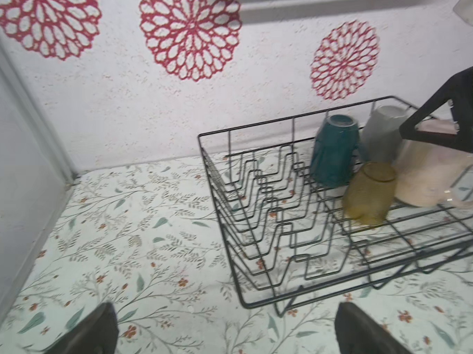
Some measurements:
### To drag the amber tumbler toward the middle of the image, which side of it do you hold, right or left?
Left.

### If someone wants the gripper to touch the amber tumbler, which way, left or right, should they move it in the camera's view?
Right.

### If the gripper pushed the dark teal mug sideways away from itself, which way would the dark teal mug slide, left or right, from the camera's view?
Right.

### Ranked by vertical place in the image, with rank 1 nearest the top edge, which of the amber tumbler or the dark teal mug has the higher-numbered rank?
The amber tumbler.

